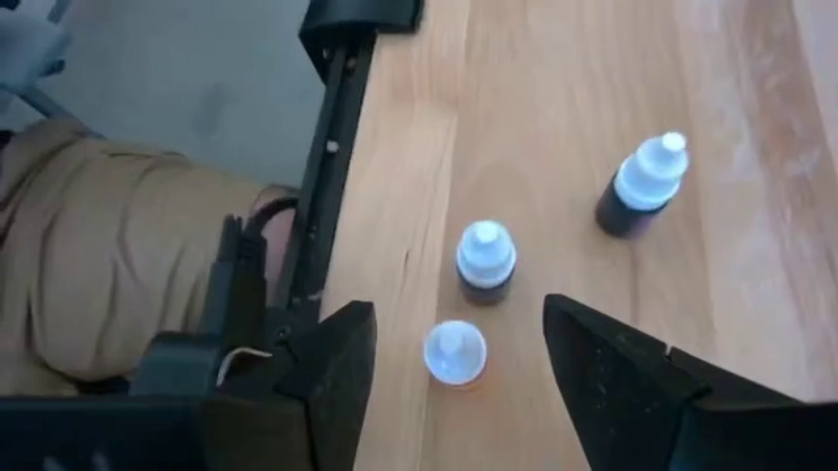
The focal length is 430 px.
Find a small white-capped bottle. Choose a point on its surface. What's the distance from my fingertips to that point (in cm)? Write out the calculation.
Where the fingertips would meet: at (462, 309), depth ≈ 10.9 cm
Small white-capped bottle: at (455, 342), depth ≈ 11.0 cm
Ahead = object depth - fingertip depth = 11.0 - 10.9 = 0.1 cm
Right of the fingertips ≈ -0.2 cm
Down from the fingertips ≈ 0.9 cm
Distance = √(ahead² + right² + down²) = √(0.1² + (-0.2)² + 0.9²) = 0.9 cm
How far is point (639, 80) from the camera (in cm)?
17.8
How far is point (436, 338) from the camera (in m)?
0.11
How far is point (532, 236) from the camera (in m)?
0.16
